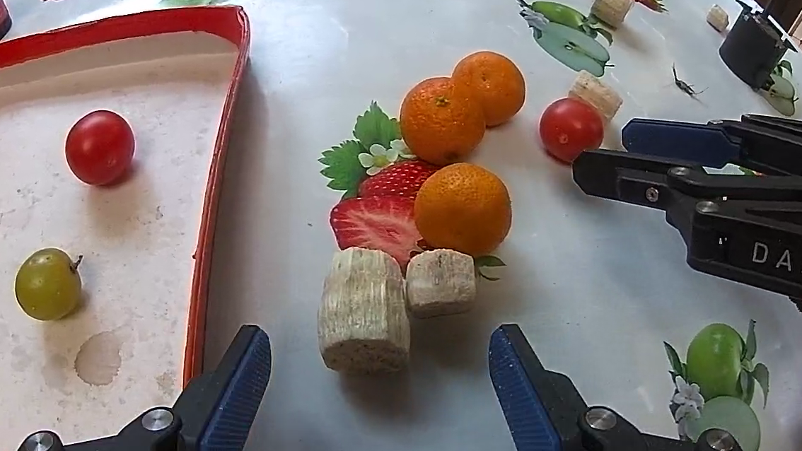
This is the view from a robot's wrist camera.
### Looking at the red-rimmed tray located at <170, 70>, would the beige chunk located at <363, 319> have to come closer to the camera or go farther from it to end up there?
farther

### If the red-rimmed tray located at <170, 70> were picked up and set down at the beige chunk, which way would it have moved across the image: left or right?
right

### Which vertical direction in the frame gets the beige chunk over to the red-rimmed tray located at <170, 70>?
up

### I'm curious, is the beige chunk wider than 0.044 m? (Y/N)
N

